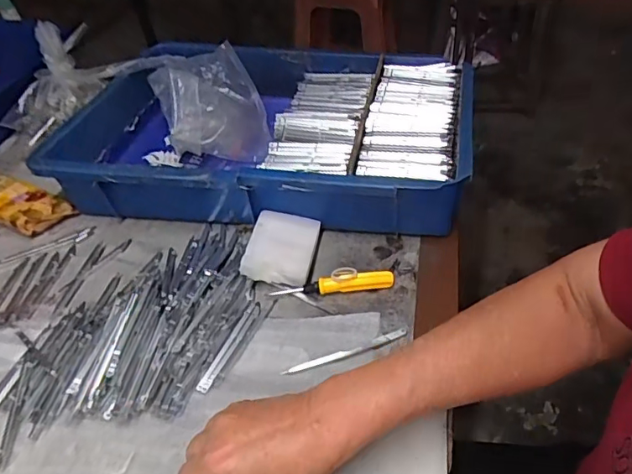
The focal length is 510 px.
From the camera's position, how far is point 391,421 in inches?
12.14

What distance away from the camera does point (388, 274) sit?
1.549 feet

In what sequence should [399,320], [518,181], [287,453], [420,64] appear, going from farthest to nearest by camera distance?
1. [518,181]
2. [420,64]
3. [399,320]
4. [287,453]

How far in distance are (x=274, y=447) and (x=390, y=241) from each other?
26.5 cm

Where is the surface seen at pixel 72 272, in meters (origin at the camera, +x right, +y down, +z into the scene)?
(-0.221, 0.034, 0.534)

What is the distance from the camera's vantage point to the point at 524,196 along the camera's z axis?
4.626 ft

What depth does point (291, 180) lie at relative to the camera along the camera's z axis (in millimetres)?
486

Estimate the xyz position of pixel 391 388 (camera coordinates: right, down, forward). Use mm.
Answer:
(48, 94, 311)

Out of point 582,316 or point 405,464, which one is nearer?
point 582,316

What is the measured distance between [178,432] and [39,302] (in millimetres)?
204

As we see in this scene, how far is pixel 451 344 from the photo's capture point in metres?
0.32

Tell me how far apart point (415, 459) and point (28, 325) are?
35.1 centimetres

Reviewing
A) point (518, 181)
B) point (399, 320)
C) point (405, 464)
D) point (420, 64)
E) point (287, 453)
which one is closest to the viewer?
point (287, 453)

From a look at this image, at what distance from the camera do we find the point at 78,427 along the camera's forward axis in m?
0.41

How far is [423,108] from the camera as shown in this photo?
55.9 cm

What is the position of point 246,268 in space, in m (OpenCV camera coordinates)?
(-0.059, 0.030, 0.484)

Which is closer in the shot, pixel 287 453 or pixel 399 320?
pixel 287 453

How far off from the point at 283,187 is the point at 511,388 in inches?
10.92

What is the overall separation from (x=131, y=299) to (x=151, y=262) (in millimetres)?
76

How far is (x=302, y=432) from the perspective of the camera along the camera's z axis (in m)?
0.31

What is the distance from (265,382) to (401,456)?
0.403 feet

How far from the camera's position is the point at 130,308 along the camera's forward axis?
46.0 centimetres

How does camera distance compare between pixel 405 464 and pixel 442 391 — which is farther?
pixel 405 464
